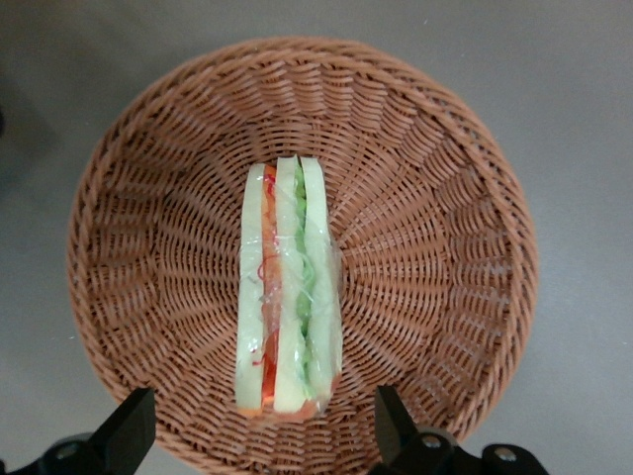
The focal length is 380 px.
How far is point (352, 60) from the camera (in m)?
0.21
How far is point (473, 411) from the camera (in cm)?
23.6
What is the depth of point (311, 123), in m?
0.26
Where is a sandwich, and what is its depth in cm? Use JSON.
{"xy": [287, 297], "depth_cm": 18.8}
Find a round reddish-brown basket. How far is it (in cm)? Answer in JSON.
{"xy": [425, 247], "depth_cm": 26.4}
